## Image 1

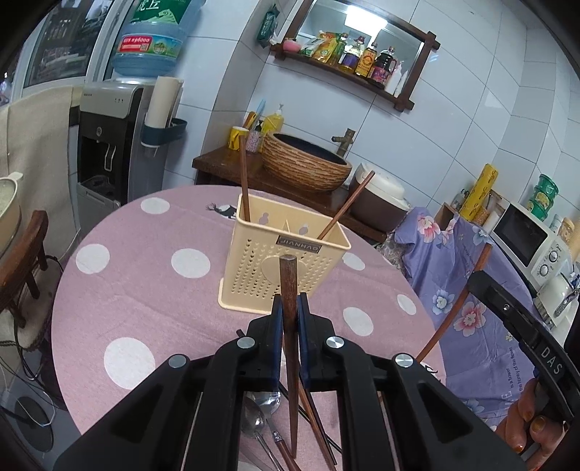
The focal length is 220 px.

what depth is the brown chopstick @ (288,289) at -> 10.5 centimeters
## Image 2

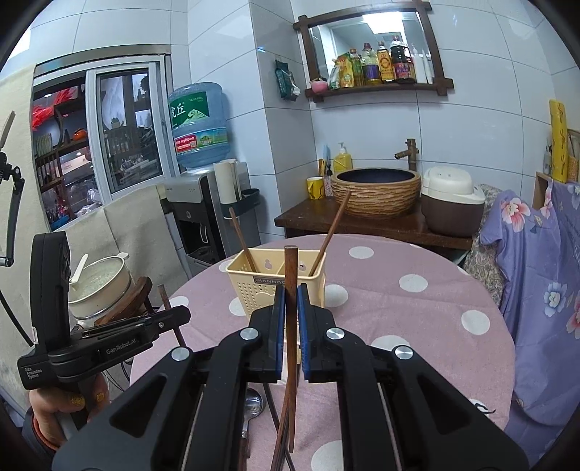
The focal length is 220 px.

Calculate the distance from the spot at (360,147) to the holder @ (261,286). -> 99.9 centimeters
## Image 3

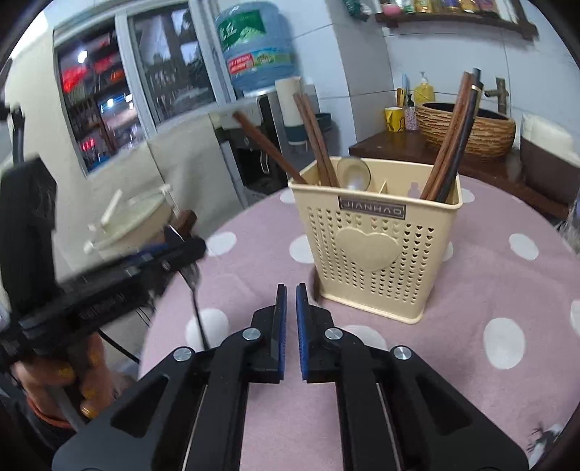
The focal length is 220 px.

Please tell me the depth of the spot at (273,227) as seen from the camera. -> 42.4 centimeters
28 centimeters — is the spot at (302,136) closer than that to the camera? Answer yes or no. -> no
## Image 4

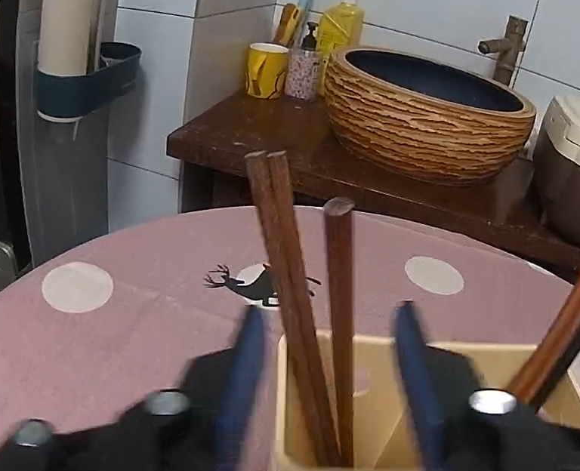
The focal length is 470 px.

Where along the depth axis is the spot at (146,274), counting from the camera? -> 43.5 centimeters
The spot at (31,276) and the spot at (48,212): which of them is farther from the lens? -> the spot at (48,212)
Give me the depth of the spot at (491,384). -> 21.2 centimeters
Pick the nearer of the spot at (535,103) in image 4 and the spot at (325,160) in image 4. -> the spot at (325,160) in image 4
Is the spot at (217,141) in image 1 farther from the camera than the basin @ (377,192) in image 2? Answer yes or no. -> yes
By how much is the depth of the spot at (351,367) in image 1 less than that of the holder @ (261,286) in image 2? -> 25.0 centimeters
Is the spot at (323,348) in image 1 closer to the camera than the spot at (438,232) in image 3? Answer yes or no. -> yes
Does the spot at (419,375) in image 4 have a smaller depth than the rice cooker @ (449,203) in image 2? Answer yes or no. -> yes
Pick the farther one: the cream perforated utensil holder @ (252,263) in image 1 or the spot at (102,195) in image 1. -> the spot at (102,195) in image 1
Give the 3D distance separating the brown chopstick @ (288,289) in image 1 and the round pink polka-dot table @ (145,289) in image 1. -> 27.2 centimeters
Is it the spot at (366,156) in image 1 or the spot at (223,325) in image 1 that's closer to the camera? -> the spot at (223,325) in image 1
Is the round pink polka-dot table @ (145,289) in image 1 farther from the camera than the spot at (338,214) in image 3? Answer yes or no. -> yes
